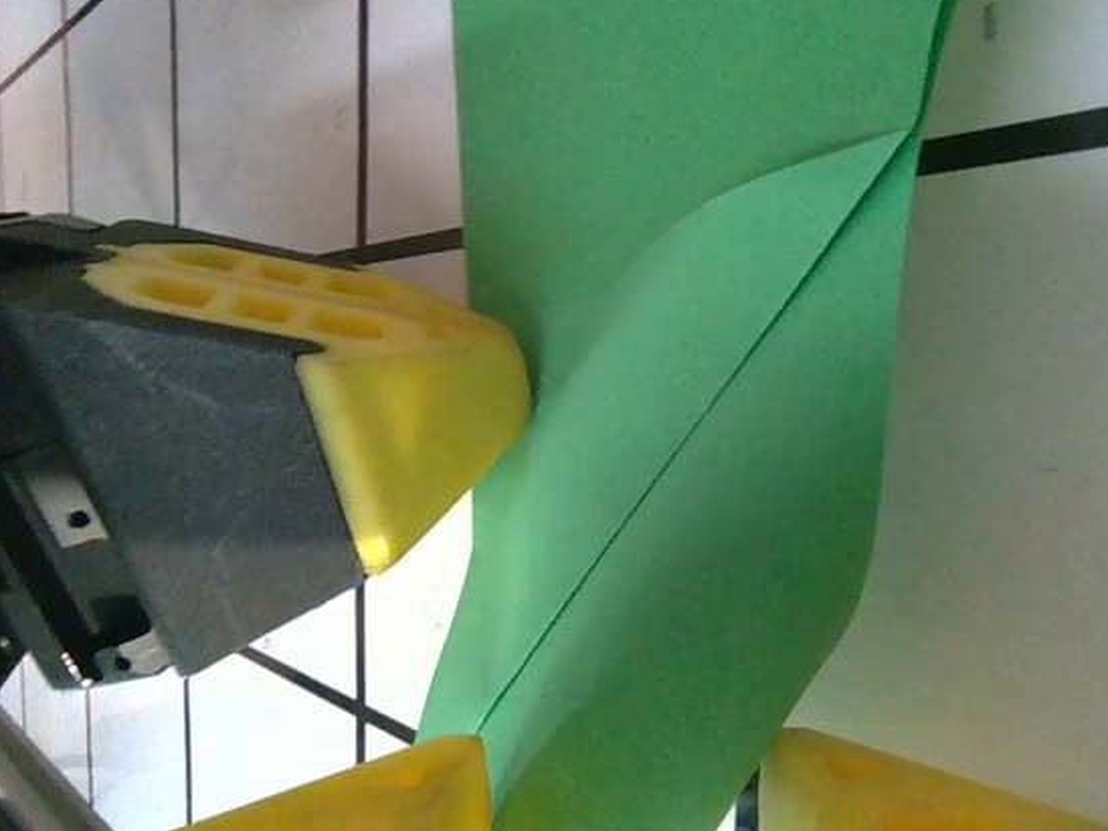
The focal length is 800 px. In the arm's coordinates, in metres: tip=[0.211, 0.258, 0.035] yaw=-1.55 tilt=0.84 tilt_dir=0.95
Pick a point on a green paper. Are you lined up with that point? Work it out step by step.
Green paper: at (688, 158)
Where the gripper would land if lowered vertically: (709, 736)
Error right in the image ≈ -0.003 m
Error up in the image ≈ 0.078 m
Image right, in the arm's axes = (cos(yaw), sin(yaw)) = (cos(-1.55), sin(-1.55)) = (0.021, -1.000)
Image up, in the arm's axes = (-sin(yaw), cos(yaw)) = (1.000, 0.021)
Move = error right * image right + error up * image up = -0.003 * (0.021, -1.000) + 0.078 * (1.000, 0.021) = (0.078, 0.005) m
Goal = tip + move = (0.211, 0.258) + (0.078, 0.005) = (0.289, 0.263) m
Distance to move = sqrt(0.078^2 + 0.005^2) = 0.078 m
Lined up (within 0.02 m)? 0.078 >= 0.02, so no
